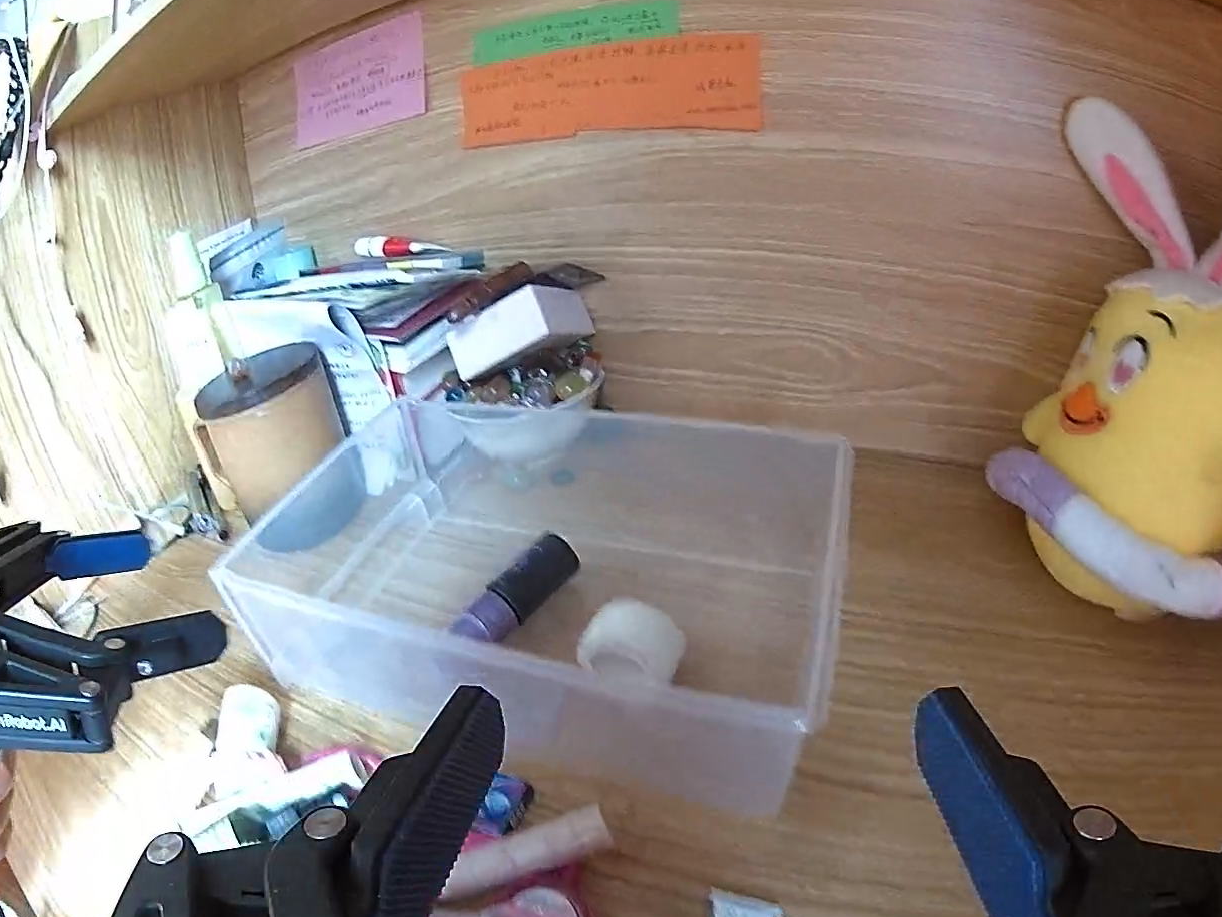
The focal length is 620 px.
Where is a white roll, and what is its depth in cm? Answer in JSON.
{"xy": [631, 639], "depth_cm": 24.1}
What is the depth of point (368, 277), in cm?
32.3
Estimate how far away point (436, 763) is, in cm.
8.1
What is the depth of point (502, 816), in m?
0.208
